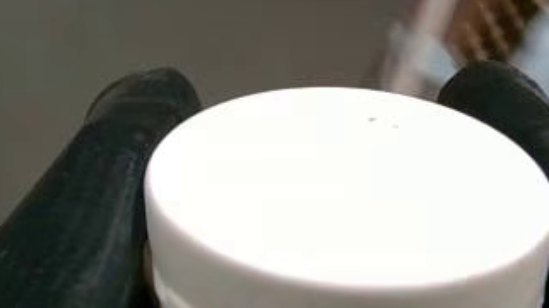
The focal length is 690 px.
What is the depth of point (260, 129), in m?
0.07
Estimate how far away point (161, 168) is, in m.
0.07
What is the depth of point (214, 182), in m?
0.06
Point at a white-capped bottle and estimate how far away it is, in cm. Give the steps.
Location: (353, 243)
Opposite edges: (156, 291), (548, 263)
Size in pixels = √((548 - 156)² + (291 - 263)²) = 393 px
Actual size ≈ 3.4 cm
Depth = focal length · actual size / size in pixels = 690 · 3.4 / 393 = 6.0 cm
